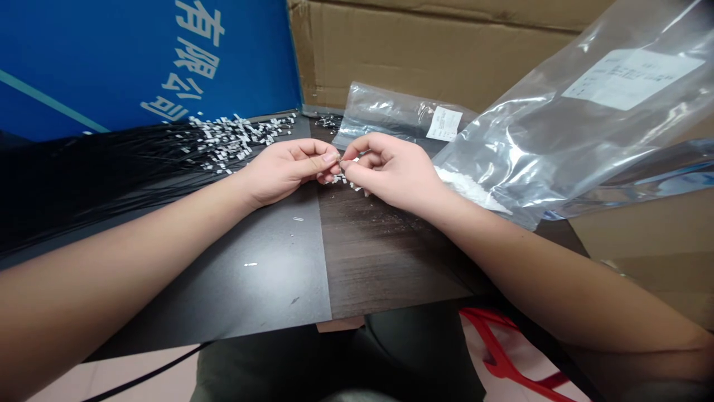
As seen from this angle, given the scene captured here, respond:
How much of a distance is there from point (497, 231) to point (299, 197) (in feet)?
0.797

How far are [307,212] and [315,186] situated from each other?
0.190ft

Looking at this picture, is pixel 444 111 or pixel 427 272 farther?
pixel 444 111

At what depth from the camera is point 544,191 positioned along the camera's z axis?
0.743ft

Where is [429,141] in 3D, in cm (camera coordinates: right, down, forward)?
(14.2, -14.3, 31.7)

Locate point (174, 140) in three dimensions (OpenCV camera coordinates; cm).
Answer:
(-26.7, -12.3, 26.8)

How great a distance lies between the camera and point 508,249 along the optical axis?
0.577 ft

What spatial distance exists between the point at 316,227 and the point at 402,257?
12.3 centimetres

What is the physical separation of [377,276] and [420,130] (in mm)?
314

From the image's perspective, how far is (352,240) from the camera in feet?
0.764

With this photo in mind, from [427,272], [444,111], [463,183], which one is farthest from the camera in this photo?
[444,111]

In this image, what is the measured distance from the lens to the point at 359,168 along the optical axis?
0.617 feet

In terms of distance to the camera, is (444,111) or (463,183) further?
(444,111)

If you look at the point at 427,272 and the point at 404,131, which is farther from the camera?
the point at 404,131

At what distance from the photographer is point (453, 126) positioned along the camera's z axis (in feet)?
1.014

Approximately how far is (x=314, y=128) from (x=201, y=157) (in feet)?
0.684

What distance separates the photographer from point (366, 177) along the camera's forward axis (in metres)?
0.181

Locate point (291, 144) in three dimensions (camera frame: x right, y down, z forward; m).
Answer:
(-0.069, -0.089, 0.207)

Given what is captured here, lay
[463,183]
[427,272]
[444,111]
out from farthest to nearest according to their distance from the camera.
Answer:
1. [444,111]
2. [463,183]
3. [427,272]

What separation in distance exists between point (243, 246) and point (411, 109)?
37.6cm

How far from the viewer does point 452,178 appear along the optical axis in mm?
273

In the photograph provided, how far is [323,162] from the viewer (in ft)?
0.689

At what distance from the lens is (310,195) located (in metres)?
0.268
